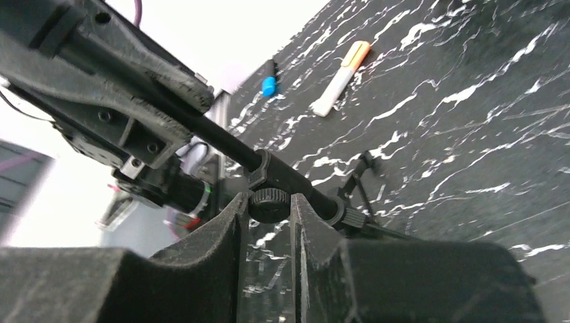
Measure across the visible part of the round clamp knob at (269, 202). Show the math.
Physical size ≈ 1.8 cm
Endpoints: (269, 188), (269, 223)
Apparent size = 223 - 188 = 35 px
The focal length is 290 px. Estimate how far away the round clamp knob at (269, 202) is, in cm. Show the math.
Distance = focal length × physical size / apparent size = 290 × 1.8 / 35 = 14.9 cm
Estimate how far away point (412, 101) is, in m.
0.31
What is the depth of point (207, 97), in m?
0.11
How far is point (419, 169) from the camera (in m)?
0.27
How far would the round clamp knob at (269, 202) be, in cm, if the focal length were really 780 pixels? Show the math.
Distance = focal length × physical size / apparent size = 780 × 1.8 / 35 = 40.1 cm
